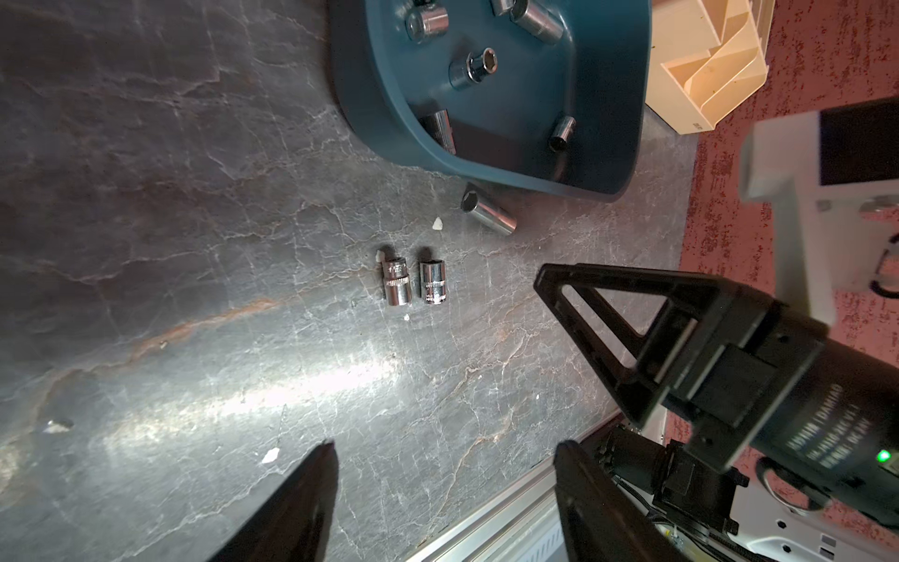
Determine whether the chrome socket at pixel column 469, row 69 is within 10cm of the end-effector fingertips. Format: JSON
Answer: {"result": false}
